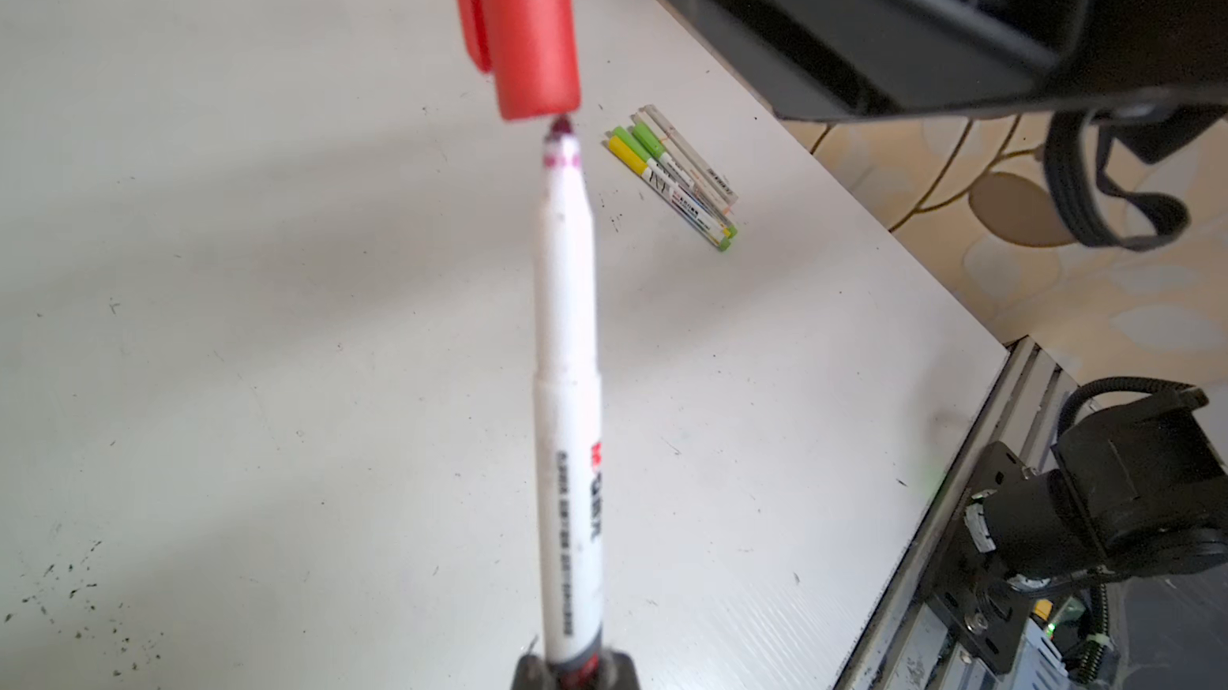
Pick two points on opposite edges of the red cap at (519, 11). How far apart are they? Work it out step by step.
Real span ≈ 1.4 cm
Edge pixels: (461, 20), (571, 3)
Span in pixels = √((571 - 461)² + (20 - 3)²) = 111 px
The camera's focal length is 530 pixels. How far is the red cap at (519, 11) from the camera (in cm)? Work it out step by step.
Distance from the camera = focal length · real span / span in pixels = 530 · 1.4 / 111 = 6.7 cm
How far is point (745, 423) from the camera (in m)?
0.386
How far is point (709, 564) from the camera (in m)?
0.320
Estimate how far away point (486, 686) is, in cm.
24.9
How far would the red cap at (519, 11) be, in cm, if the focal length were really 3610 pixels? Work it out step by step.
Distance from the camera = focal length · real span / span in pixels = 3610 · 1.4 / 111 = 45.5 cm
